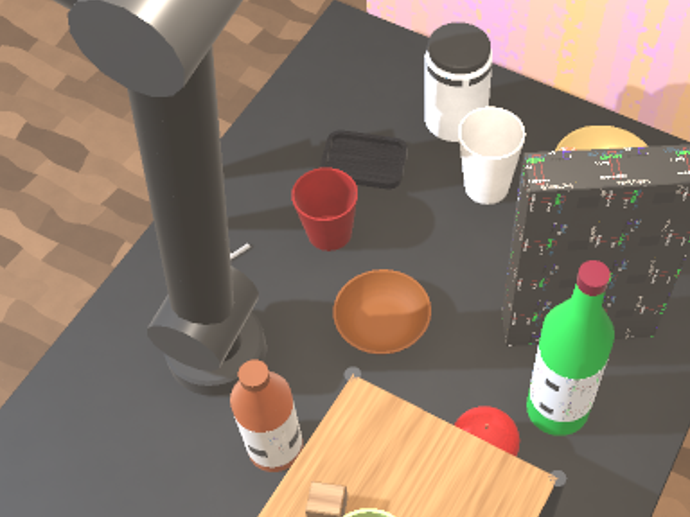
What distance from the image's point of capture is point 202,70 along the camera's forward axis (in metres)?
0.820

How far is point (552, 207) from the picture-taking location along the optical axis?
1.027m

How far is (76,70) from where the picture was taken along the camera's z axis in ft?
8.662

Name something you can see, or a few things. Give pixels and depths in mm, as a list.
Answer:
- jar [455,76]: 1342 mm
- bottle [572,356]: 1045 mm
- box [608,225]: 1057 mm
- cup [493,142]: 1380 mm

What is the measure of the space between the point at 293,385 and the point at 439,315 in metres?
0.201

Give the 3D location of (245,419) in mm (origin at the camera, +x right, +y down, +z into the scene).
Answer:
(-102, 167, 1094)

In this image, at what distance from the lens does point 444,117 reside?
141.0cm

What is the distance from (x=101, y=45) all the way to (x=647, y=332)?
769 millimetres

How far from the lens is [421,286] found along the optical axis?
1.293m

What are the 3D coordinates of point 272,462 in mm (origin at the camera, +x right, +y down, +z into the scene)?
(-81, 229, 1179)

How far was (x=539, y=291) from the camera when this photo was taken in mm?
1164

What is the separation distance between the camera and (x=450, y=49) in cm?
134.5

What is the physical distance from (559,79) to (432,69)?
1.216 feet

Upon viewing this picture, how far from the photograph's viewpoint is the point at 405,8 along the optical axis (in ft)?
5.621

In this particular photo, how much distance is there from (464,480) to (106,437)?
1.520 feet
